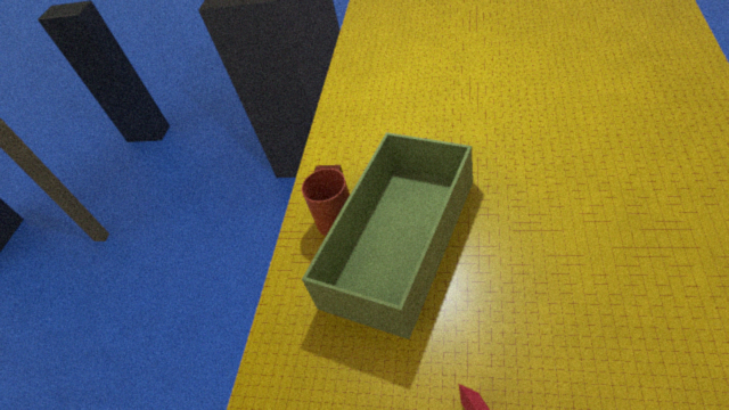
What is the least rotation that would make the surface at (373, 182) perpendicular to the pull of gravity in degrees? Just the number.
90

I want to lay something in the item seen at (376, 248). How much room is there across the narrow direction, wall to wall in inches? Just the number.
4.7

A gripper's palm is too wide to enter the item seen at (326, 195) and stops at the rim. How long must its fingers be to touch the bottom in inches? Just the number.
3.0

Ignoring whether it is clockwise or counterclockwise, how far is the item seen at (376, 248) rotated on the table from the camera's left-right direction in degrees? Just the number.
66

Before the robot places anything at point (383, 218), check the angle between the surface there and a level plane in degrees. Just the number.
0

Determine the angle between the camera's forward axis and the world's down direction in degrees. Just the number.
42

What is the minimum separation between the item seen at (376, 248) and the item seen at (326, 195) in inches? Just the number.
0.4

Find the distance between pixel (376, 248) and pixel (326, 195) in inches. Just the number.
4.5

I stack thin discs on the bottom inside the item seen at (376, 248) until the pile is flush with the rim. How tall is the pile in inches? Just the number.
2.7

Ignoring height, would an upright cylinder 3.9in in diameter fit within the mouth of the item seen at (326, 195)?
no

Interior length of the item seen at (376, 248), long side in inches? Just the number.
10.0

